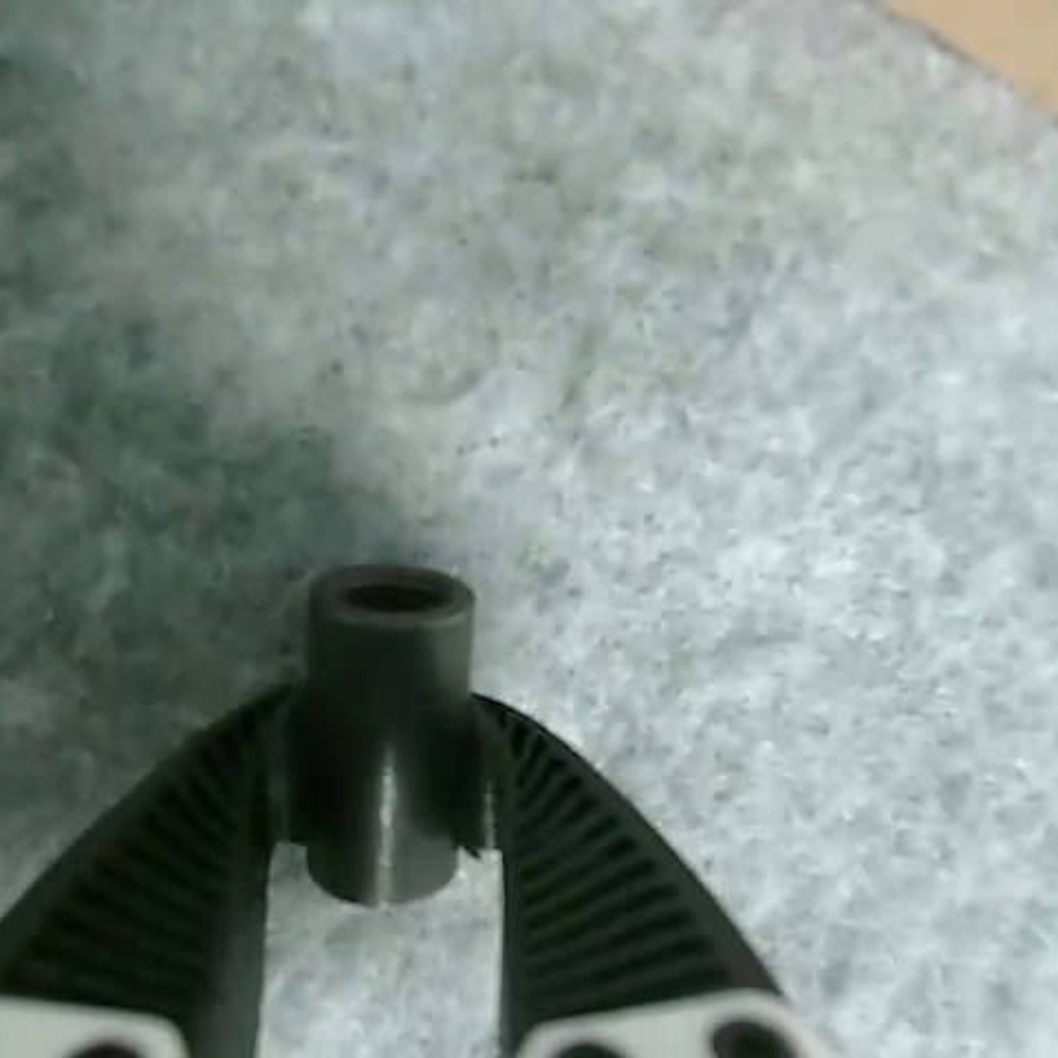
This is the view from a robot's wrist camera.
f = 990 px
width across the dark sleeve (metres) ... 0.022
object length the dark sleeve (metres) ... 0.037
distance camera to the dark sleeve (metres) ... 0.102
